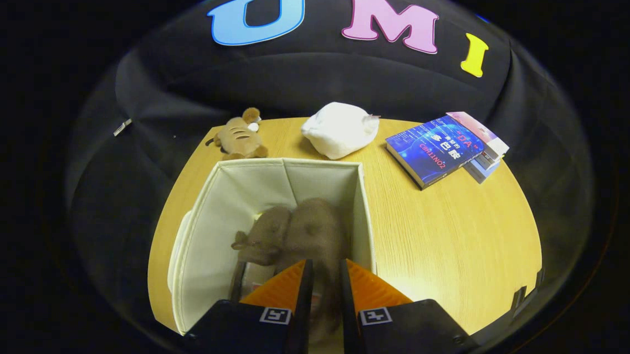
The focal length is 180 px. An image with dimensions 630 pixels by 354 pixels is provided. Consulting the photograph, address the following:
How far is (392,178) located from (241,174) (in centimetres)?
32.5

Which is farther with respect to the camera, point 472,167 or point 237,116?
point 237,116

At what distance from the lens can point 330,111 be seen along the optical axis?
380mm

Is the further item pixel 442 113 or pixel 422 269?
pixel 442 113

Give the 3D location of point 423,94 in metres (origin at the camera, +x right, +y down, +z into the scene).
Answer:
(0.413, -0.387, 0.555)

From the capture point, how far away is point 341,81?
0.525m

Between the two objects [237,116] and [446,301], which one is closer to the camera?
[446,301]

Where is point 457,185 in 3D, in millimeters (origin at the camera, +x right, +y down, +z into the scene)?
(374, 17, 374)

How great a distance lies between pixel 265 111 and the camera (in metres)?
0.624

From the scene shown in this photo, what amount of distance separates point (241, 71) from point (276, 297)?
66.3cm

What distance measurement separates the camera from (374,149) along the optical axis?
1.536 feet

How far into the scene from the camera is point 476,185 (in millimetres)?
371

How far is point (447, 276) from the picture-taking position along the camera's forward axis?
22.5 centimetres

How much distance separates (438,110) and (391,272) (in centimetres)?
76.5

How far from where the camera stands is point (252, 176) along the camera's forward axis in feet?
0.803

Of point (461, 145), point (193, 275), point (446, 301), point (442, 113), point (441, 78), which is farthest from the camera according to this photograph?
point (442, 113)

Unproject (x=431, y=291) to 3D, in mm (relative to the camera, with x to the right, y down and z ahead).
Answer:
(209, 237, 213)

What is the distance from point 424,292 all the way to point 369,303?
270mm

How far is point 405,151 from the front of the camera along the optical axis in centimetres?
40.2

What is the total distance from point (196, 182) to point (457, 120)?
2.713ft

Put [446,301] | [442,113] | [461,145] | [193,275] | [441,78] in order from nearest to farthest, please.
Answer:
1. [193,275]
2. [446,301]
3. [461,145]
4. [441,78]
5. [442,113]

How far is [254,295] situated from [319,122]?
0.371m

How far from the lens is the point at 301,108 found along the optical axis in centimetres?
61.9
